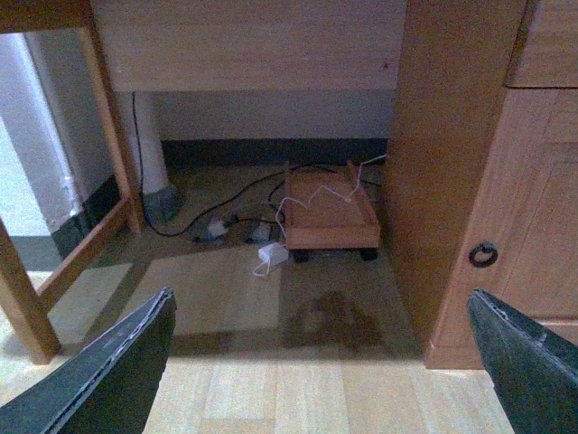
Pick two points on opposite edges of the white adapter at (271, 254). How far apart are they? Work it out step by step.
Actual size: about 7.2 cm
Endpoints: (261, 260), (285, 248)
Apparent size = sqrt((285 - 261)^2 + (260 - 248)^2) = 27 px
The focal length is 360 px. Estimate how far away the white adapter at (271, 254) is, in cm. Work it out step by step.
Distance = focal length * actual size / apparent size = 360 * 7.2 / 27 = 96.0 cm
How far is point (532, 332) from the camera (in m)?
0.079
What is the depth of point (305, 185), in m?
1.280
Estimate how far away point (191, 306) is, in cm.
84.8
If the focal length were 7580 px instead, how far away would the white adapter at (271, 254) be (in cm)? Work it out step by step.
Distance = focal length * actual size / apparent size = 7580 * 7.2 / 27 = 2021.3 cm
